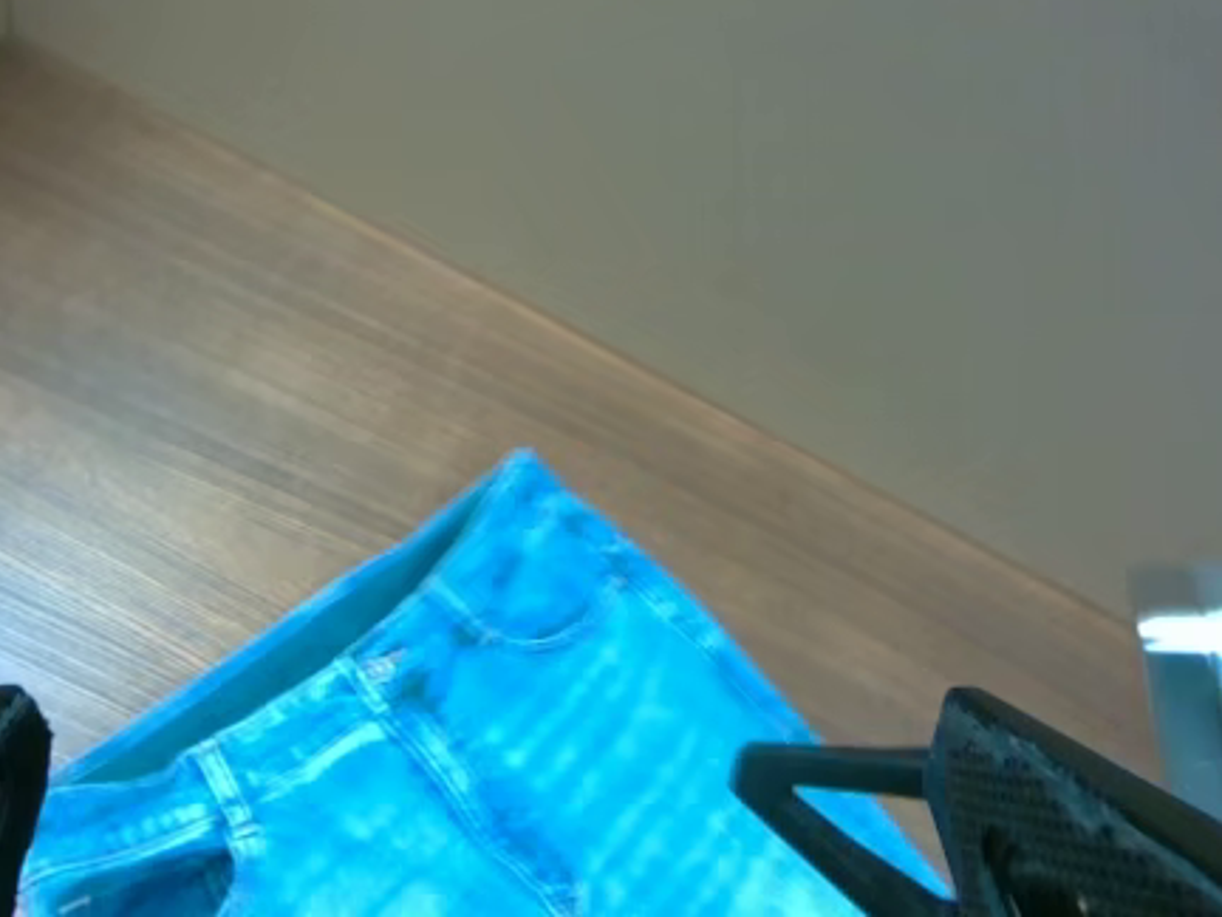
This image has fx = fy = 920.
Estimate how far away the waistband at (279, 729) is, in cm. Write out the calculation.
Real size ≈ 35.3 cm
Edge pixels: (87, 865), (591, 510)
Size in the image = sqrt((591 - 87)^2 + (865 - 510)^2) = 616 px
Depth = focal length * real size / size in the image = 920 * 35.3 / 616 = 52.7 cm
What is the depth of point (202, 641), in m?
0.502
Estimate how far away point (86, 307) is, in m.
0.603
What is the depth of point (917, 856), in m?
0.549
